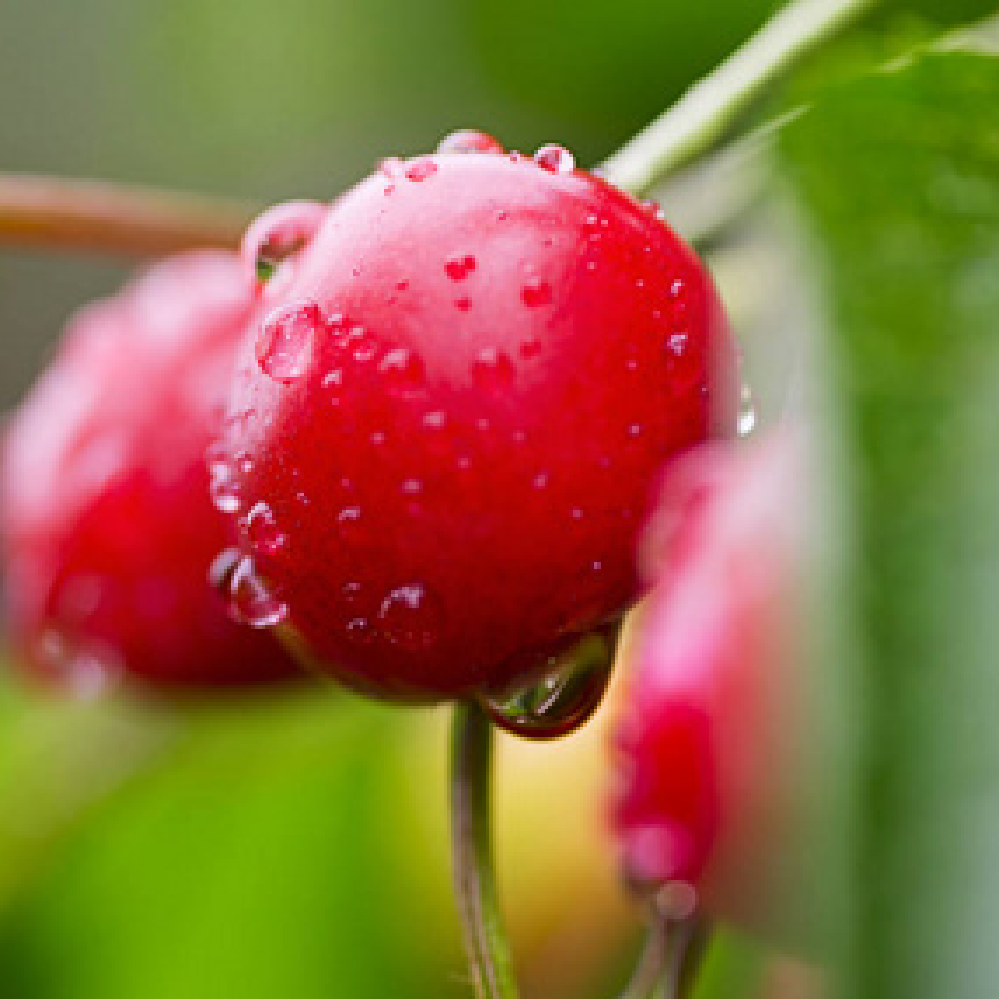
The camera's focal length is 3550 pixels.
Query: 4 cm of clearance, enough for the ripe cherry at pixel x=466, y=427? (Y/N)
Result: Y
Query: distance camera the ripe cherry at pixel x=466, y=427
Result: 11.7 cm
